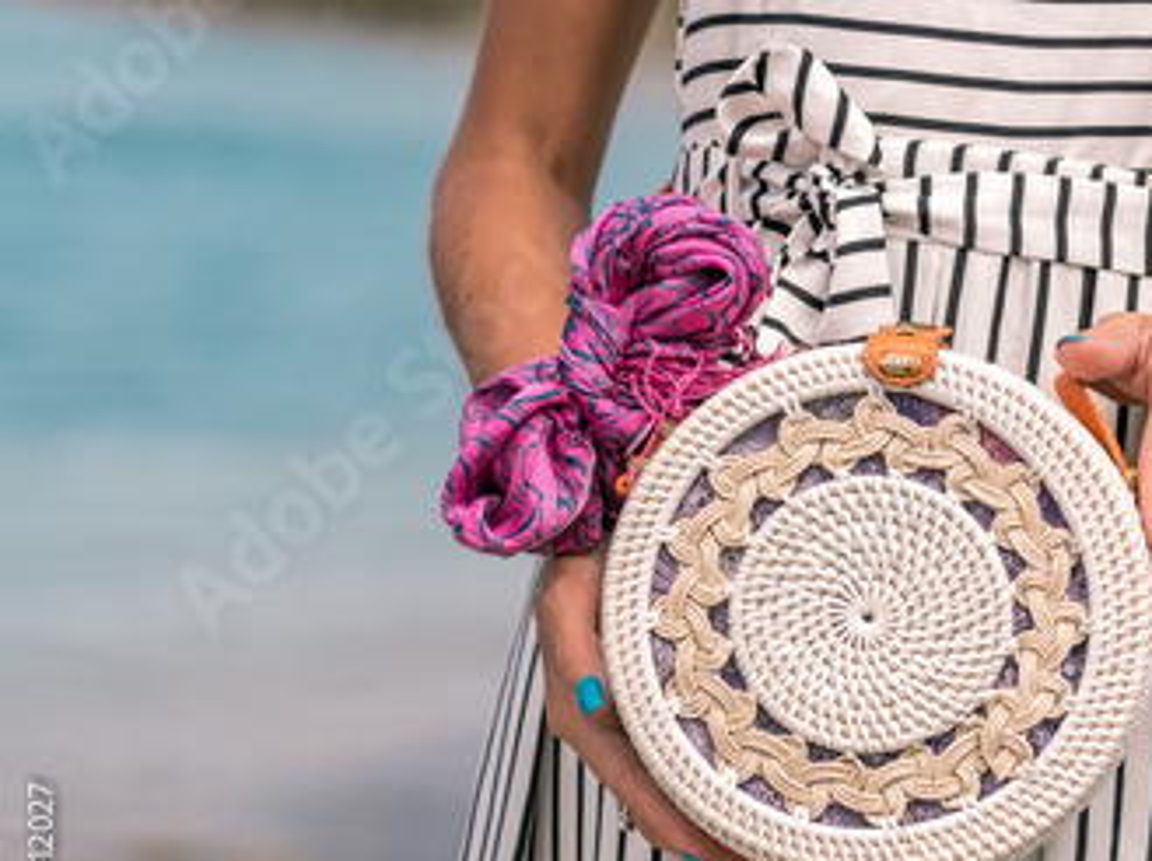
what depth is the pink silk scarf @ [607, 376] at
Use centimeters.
99.1 centimetres.

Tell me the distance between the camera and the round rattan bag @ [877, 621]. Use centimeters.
97.9 centimetres.

